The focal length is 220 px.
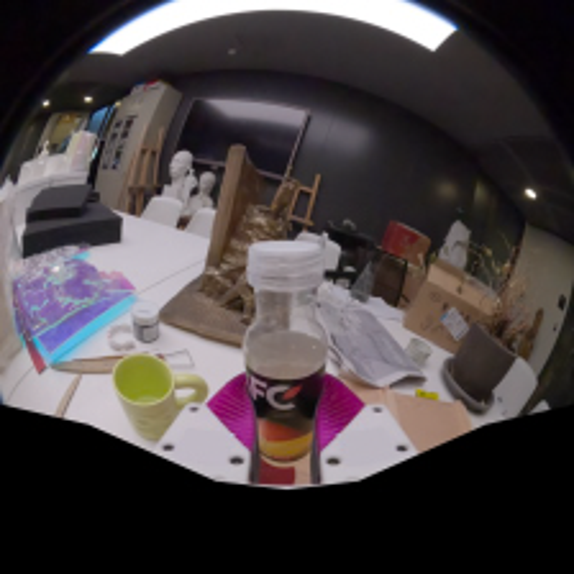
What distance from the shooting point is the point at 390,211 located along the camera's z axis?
2181 millimetres

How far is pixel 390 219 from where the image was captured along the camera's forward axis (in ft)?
7.230

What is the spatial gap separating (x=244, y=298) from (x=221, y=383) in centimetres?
18.3

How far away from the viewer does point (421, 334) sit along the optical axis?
77.5 cm

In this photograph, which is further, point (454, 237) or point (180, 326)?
point (454, 237)

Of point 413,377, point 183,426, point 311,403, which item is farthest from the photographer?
point 413,377

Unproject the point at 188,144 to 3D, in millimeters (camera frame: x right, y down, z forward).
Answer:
(-1200, -1691, 2084)

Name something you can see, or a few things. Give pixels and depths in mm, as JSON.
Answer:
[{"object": "bottle", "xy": [285, 347], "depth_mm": 99}, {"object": "white table", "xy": [193, 257], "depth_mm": 793}, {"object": "green mug", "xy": [149, 390], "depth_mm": 239}]

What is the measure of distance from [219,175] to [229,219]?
7.282 feet

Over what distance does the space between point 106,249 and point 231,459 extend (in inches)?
33.88

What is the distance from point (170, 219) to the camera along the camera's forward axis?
61.88 inches

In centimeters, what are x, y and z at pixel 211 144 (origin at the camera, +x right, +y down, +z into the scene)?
(-88.0, -161.0, 207.2)

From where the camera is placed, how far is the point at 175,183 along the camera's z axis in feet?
6.742

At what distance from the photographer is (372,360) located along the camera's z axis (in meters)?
0.516

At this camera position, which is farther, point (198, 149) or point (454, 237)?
point (198, 149)

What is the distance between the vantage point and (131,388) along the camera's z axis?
21.4 cm

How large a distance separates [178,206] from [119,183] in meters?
1.466

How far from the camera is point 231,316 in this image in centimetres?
47.1
